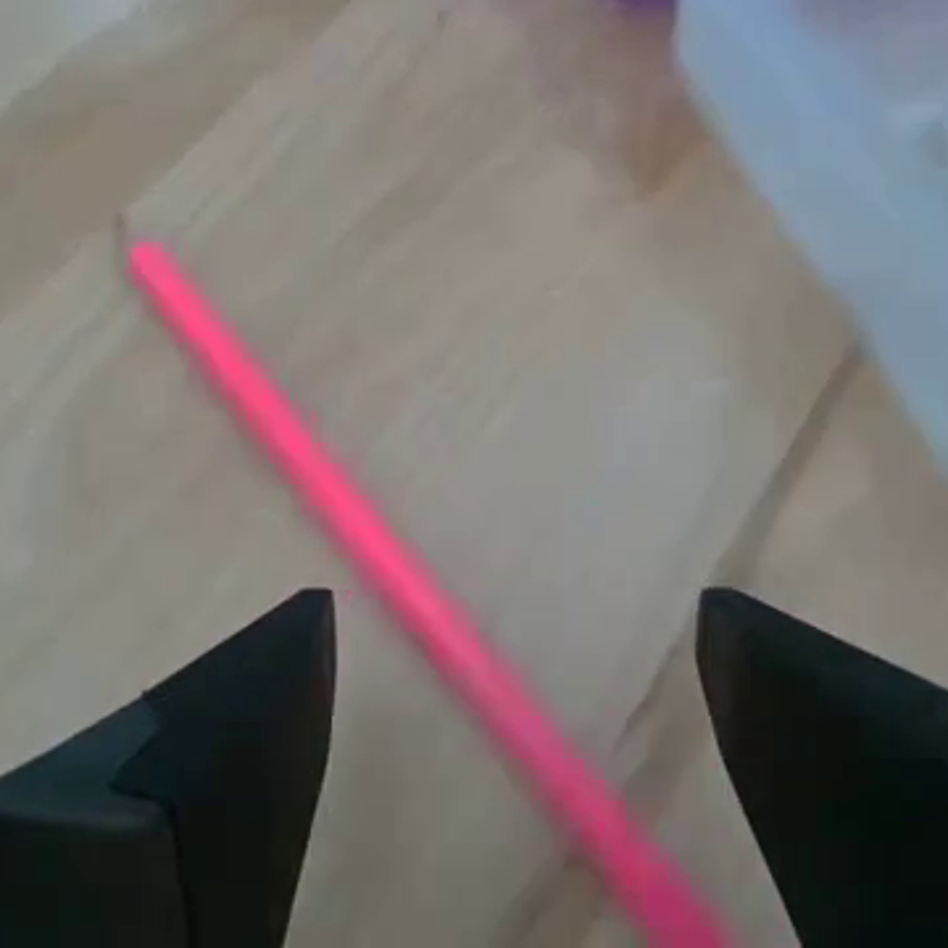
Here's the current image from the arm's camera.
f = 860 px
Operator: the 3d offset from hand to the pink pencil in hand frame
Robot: 1.6 cm to the right, then 3.2 cm down, then 1.0 cm back
